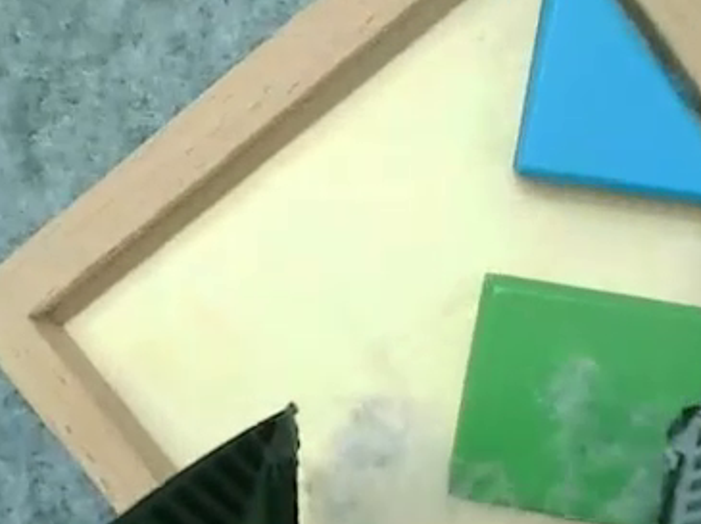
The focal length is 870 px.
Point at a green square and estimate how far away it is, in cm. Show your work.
Pixel: (582, 375)
Endpoints: (563, 517), (604, 292)
Size in the image = sqrt((604 - 563)^2 + (517 - 292)^2) = 229 px
Actual size: about 3.5 cm
Distance = focal length * actual size / size in the image = 870 * 3.5 / 229 = 13.3 cm
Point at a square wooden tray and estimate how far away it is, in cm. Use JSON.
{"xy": [292, 246], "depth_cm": 13.4}
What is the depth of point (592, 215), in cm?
12.7
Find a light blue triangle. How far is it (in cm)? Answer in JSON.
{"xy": [607, 121], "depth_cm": 12.0}
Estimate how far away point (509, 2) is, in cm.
12.5
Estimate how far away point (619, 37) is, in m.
0.12
